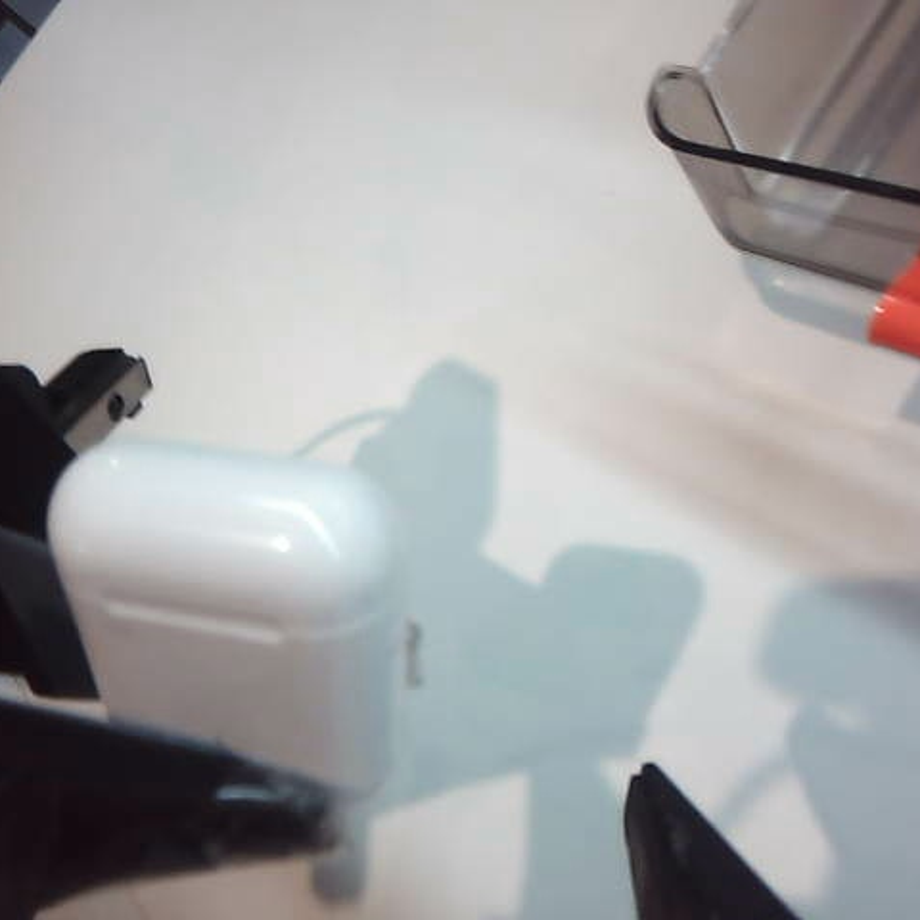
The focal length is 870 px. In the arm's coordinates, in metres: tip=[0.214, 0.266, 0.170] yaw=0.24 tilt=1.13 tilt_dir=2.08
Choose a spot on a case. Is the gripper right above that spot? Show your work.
Case: at (234, 566)
Where the gripper would land: (693, 885)
Error right in the image ≈ -0.004 m
Error up in the image ≈ 0.022 m
Image right, in the arm's axes = (cos(yaw), sin(yaw)) = (cos(0.24), sin(0.24)) = (0.971, 0.238)
Image up, in the arm's axes = (-sin(yaw), cos(yaw)) = (-0.238, 0.971)
Move = error right × image right + error up × image up = -0.004 × (0.971, 0.238) + 0.022 × (-0.238, 0.971) = (-0.009, 0.020) m
New position = tip + move = (0.214, 0.266) + (-0.009, 0.020) = (0.205, 0.286) m
Distance to move = √((-0.009)² + 0.020²) = 0.022 m
Lined up (within 0.02 m)? 0.022 ≥ 0.02, so no
